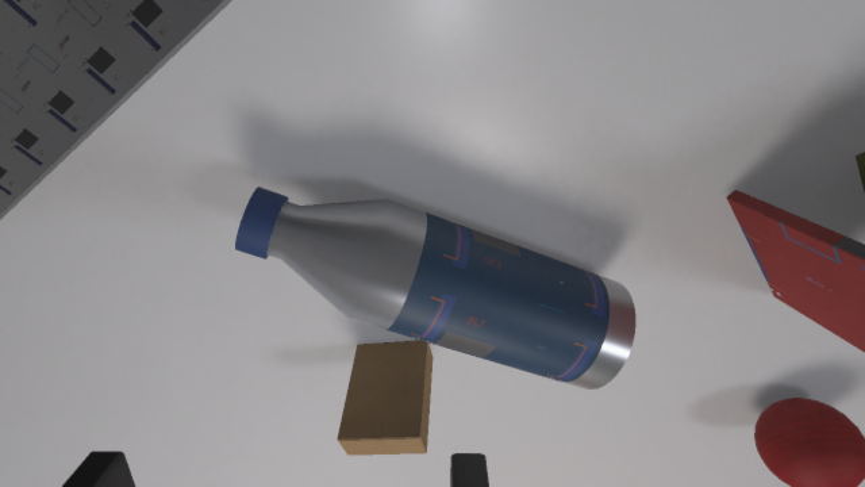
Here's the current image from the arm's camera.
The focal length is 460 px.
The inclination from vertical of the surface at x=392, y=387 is 0 degrees.
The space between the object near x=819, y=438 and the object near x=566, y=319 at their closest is 16.6 cm.
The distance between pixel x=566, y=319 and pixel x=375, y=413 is 13.2 cm.
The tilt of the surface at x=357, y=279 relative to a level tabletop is 34 degrees.
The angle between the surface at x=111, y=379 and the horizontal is 0 degrees.
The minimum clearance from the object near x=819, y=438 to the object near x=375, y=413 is 22.8 cm.
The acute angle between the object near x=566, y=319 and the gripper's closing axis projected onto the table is 23 degrees.
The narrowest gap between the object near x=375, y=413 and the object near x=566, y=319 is 5.4 cm.
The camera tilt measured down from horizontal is 48 degrees.
